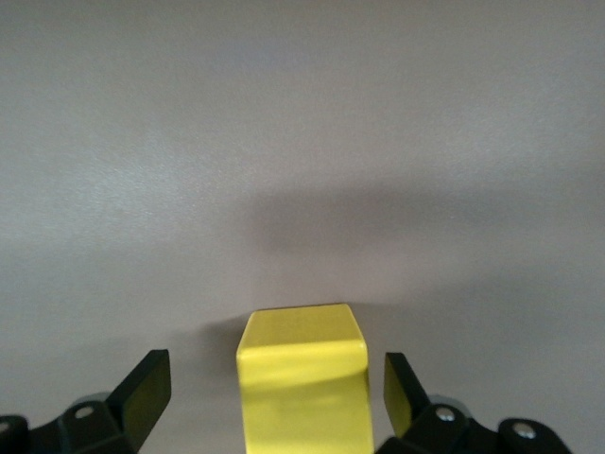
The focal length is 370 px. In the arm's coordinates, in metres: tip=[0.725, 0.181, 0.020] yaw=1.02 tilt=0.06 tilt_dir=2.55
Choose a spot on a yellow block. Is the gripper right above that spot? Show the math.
Yellow block: pixel (302, 379)
Going straight down, the gripper lands at: (280, 361)
Error right in the picture ≈ 0.010 m
Error up in the picture ≈ 0.005 m (measured in the arm's xy plane; from this camera angle, the point appears below the landing spot)
Picture right, in the arm's axes = (cos(yaw), sin(yaw)) = (cos(1.02), sin(1.02)) = (0.523, 0.852)
Picture up, in the arm's axes = (-sin(yaw), cos(yaw)) = (-0.852, 0.523)
Move = error right × picture right + error up × picture up = 0.010 × (0.523, 0.852) + 0.005 × (-0.852, 0.523) = (0.001, 0.011) m
Target = tip + move = (0.725, 0.181) + (0.001, 0.011) = (0.726, 0.192) m
Distance to move = √(0.001² + 0.011²) = 0.011 m
Lined up (within 0.02 m)? 0.011 < 0.02, so yes
